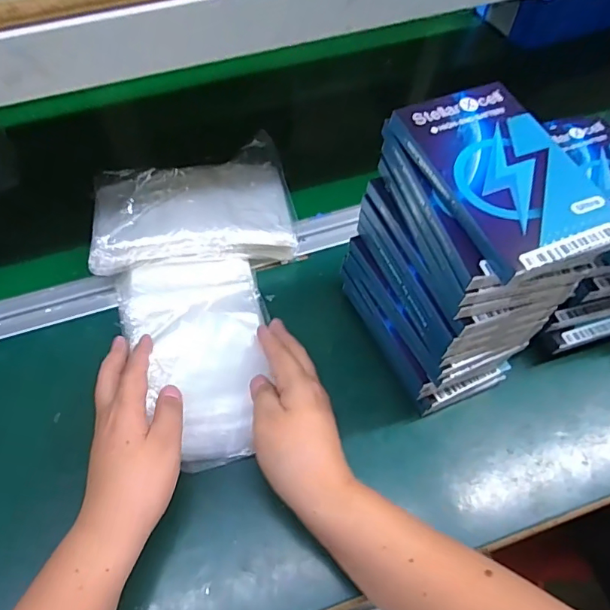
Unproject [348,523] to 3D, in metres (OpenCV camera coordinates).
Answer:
(0.026, 0.134, 0.281)

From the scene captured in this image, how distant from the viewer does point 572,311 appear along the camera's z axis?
41.6cm

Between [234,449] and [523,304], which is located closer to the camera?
[523,304]

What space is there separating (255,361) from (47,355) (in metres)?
0.18

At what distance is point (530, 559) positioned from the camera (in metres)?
0.77

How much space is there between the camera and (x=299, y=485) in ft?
0.96

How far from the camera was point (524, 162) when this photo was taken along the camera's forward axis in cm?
30.3

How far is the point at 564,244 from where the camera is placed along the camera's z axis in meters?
0.27

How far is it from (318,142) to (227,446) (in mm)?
659

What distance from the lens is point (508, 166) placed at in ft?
0.99

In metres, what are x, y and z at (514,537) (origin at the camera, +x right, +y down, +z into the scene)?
(0.149, 0.169, 0.341)

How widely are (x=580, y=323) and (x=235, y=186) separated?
0.33m

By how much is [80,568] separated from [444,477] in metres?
0.26

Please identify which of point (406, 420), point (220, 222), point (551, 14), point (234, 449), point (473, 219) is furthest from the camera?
point (551, 14)

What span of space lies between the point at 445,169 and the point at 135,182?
0.30 metres

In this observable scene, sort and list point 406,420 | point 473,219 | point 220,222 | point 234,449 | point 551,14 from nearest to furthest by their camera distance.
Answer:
1. point 473,219
2. point 234,449
3. point 406,420
4. point 220,222
5. point 551,14

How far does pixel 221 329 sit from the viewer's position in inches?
15.75

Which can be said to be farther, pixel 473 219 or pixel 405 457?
pixel 405 457

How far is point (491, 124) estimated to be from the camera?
31.9 centimetres

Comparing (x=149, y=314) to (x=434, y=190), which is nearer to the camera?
(x=434, y=190)

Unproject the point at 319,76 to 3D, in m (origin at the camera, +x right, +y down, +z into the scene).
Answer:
(0.016, -0.355, 0.819)

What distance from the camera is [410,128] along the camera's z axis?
0.32 m

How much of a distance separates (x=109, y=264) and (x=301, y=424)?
23.3 cm
